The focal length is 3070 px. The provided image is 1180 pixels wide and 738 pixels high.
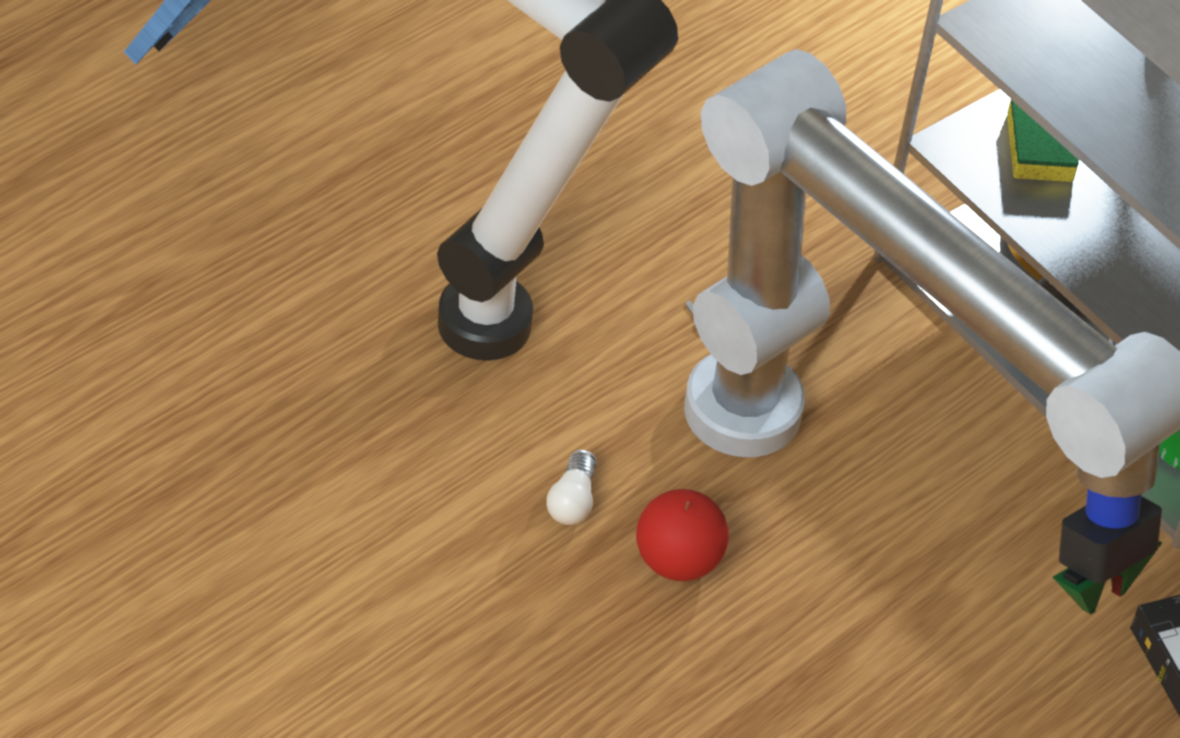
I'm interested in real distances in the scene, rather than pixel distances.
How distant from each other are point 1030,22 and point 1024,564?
1.645ft

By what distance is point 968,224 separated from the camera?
3.112m

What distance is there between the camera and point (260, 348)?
295.0cm

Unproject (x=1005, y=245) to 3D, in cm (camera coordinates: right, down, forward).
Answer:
(41.8, -12.4, 309.7)

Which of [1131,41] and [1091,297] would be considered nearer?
[1131,41]

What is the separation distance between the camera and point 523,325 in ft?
9.680

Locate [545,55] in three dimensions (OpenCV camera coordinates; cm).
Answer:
(-4.7, -33.0, 323.7)

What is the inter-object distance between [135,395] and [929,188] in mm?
845

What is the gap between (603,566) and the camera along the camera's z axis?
2815 mm

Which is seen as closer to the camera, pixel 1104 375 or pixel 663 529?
pixel 1104 375

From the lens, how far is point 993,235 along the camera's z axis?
10.187ft

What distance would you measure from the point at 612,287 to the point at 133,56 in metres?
0.528

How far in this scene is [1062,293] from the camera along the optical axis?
9.382 feet

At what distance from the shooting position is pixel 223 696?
2692mm

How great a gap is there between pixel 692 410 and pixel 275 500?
0.402m

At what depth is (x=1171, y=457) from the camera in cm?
291.5

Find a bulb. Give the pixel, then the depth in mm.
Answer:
(573, 490), 2815 mm

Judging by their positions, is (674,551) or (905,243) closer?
(905,243)
